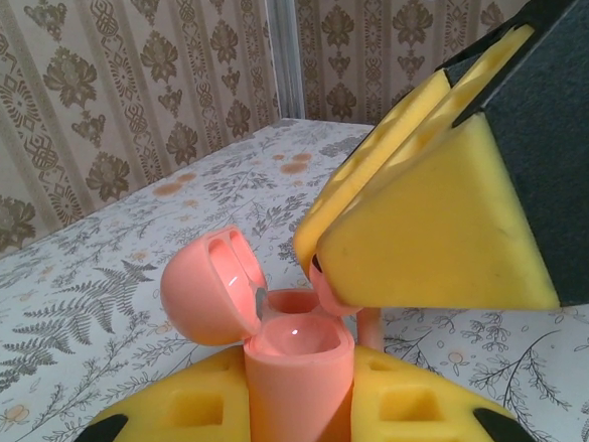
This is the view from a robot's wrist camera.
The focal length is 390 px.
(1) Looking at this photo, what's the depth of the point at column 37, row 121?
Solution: 47.4cm
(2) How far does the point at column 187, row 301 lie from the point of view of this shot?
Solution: 6.7cm
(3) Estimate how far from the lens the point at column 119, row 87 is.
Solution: 55.0cm
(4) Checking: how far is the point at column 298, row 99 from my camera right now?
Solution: 83.2cm
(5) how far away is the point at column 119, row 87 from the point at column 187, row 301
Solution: 57.2cm
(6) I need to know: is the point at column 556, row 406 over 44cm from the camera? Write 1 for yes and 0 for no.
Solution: 0
